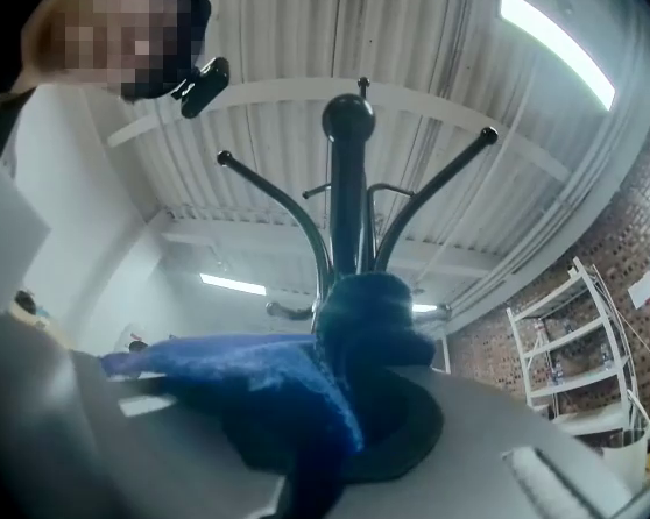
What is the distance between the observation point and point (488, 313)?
2250mm

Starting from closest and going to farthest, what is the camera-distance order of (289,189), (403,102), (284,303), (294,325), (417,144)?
(403,102) → (417,144) → (289,189) → (284,303) → (294,325)

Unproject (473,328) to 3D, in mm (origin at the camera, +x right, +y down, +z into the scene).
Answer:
(2776, 1318, 2533)

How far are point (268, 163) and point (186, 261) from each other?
288.3cm

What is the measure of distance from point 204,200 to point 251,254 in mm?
1177

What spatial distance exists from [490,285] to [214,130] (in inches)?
163.35

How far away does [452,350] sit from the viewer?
292.7 cm

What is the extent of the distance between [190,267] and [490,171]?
15.706 feet

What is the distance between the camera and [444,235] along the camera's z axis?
2.037m

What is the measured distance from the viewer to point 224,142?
5.005 ft

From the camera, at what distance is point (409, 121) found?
45.49 inches

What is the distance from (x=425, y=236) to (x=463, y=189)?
78.7 cm

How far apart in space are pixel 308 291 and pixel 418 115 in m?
3.480

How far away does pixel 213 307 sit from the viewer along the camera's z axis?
13.567 feet

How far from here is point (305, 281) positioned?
135.69 inches

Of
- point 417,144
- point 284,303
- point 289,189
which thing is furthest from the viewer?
point 284,303

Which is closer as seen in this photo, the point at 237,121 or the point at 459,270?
the point at 237,121

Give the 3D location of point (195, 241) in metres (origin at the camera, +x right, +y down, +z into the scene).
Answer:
(-1.980, -0.275, 2.366)

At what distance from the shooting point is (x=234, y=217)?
7.751 feet

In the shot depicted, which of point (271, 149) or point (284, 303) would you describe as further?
point (284, 303)

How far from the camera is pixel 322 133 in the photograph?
4.536ft

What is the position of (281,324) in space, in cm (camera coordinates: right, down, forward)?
(-141.7, 206.7, 540.1)

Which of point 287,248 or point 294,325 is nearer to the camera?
point 287,248
